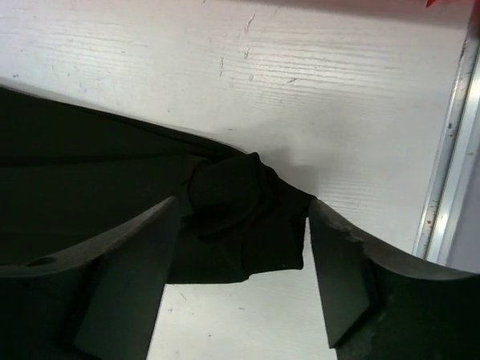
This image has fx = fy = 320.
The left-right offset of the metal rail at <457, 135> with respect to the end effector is 6.6 in right.
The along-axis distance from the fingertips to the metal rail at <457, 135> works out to 4.0 in.
